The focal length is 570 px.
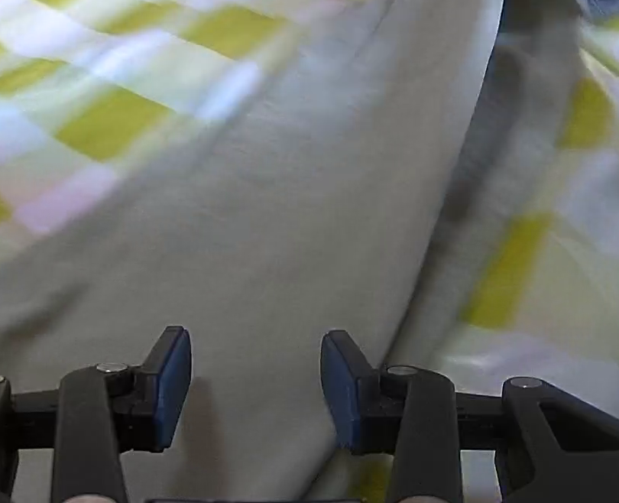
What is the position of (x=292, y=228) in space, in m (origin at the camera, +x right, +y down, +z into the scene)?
(-0.007, -0.009, 0.233)

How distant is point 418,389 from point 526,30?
29.6 cm

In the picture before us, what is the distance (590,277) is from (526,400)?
0.122 meters

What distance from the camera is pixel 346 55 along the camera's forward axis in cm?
32.0

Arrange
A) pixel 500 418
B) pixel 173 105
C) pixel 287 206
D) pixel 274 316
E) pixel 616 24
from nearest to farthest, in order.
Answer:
pixel 500 418, pixel 274 316, pixel 287 206, pixel 173 105, pixel 616 24

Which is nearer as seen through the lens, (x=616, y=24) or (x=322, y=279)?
(x=322, y=279)

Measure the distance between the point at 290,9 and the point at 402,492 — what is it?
0.377 meters

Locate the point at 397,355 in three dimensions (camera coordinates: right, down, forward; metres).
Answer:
(0.029, 0.034, 0.181)

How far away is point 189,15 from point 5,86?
147 millimetres

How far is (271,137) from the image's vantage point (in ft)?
0.908

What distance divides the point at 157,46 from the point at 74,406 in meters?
0.331

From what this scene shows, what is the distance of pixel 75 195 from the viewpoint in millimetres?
262

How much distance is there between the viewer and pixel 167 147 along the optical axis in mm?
285

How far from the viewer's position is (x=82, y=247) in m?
0.236

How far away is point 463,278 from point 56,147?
0.226 m

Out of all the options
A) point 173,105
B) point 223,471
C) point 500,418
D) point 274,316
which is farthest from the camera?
point 173,105

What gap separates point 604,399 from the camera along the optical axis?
6.14 inches

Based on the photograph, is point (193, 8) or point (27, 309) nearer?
point (27, 309)

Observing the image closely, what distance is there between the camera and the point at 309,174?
0.833 ft

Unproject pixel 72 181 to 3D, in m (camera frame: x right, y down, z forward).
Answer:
(-0.120, -0.034, 0.269)

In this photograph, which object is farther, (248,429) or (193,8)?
(193,8)

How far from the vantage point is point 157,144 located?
0.288 meters

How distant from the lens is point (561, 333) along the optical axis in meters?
0.175
